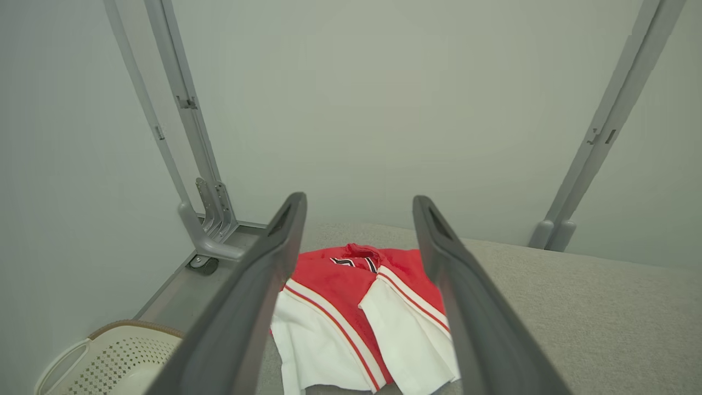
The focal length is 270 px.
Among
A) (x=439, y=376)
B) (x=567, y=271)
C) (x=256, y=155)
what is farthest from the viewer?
(x=256, y=155)

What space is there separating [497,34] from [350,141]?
1.093ft

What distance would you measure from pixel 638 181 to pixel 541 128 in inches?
10.13

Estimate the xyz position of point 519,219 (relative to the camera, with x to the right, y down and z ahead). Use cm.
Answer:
(42.0, 2.5, 66.8)

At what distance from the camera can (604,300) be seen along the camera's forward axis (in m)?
0.335

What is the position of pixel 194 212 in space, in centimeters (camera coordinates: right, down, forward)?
(-41.8, 0.7, 69.9)

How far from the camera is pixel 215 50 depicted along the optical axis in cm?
49.7

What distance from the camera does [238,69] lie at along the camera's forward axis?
51.8 centimetres

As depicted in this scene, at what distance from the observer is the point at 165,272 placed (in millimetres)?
659

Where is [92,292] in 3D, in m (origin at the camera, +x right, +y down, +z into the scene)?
(-0.508, 0.163, 0.495)

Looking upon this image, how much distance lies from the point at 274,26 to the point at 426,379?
566 millimetres

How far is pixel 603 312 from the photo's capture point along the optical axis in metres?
0.321

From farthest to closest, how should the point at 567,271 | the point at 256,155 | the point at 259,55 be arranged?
the point at 256,155 > the point at 259,55 > the point at 567,271

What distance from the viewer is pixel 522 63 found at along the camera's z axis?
0.476 metres

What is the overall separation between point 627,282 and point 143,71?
0.900 m

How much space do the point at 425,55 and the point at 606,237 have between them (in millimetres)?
638

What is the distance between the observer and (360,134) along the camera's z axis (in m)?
0.582

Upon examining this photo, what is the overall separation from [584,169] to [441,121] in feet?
1.091

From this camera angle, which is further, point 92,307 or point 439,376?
point 92,307

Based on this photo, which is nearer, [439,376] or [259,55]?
[439,376]

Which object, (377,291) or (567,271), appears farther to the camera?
(567,271)

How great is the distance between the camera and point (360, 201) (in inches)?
27.20

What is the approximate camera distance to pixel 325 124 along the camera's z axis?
0.574m
